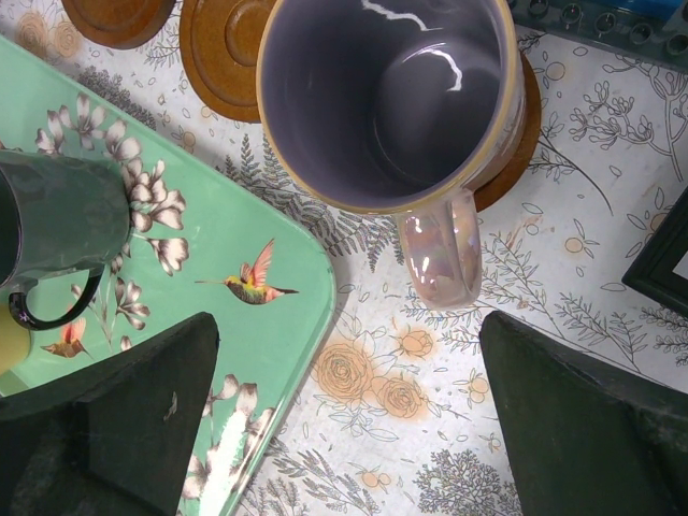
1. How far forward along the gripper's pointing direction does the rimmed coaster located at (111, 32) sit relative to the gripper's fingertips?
25.8 centimetres from the fingertips.
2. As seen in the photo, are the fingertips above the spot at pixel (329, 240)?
No.
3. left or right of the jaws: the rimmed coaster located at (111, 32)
From what I can see, left.
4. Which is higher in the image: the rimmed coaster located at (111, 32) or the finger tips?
The rimmed coaster located at (111, 32) is higher in the image.
